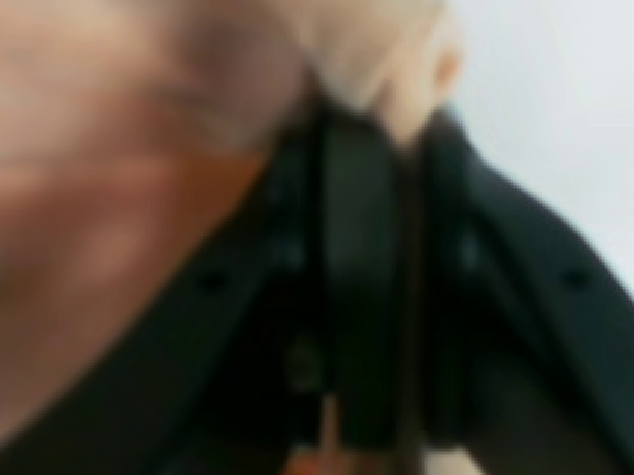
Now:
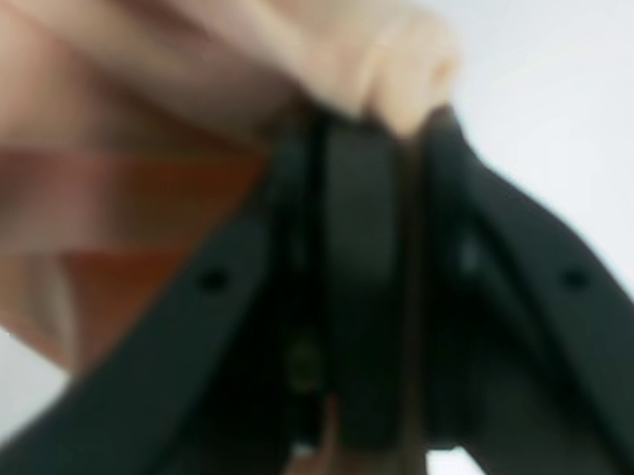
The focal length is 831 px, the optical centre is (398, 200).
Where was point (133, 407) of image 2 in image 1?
on the gripper
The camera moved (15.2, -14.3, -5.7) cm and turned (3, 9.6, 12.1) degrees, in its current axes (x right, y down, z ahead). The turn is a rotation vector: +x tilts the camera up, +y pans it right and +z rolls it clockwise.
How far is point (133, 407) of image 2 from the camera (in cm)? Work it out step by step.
In image 1: it moves with the camera, so can't triangulate
Depth ~ 6.9 cm
